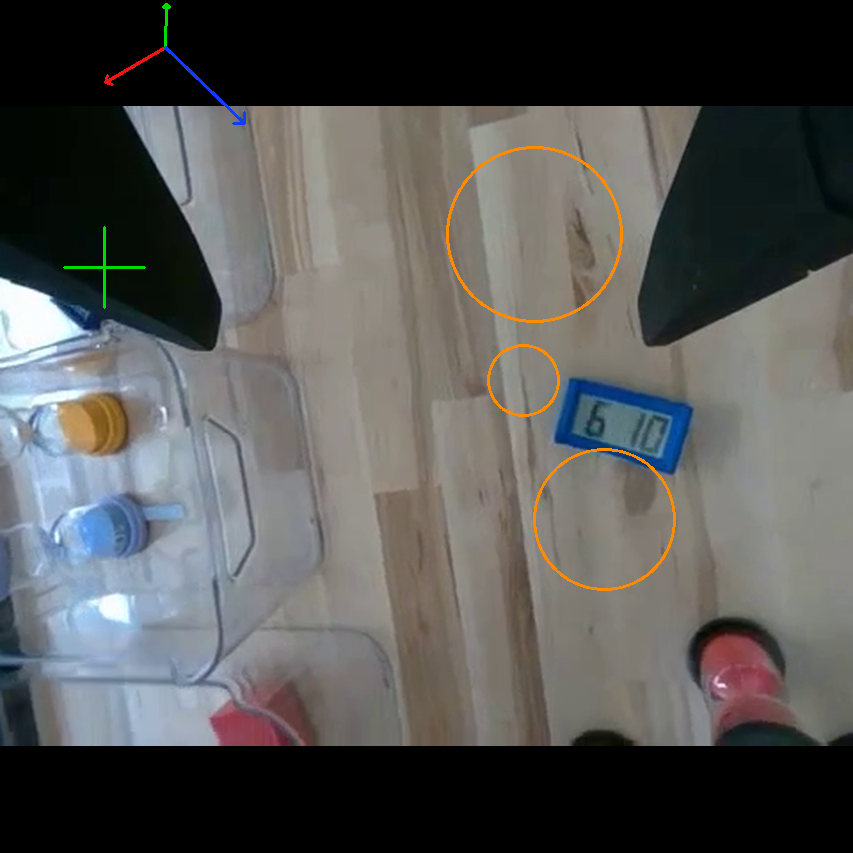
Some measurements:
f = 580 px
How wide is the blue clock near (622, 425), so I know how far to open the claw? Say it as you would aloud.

Three centimetres.

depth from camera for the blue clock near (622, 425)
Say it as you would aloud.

Twenty-nine centimetres.

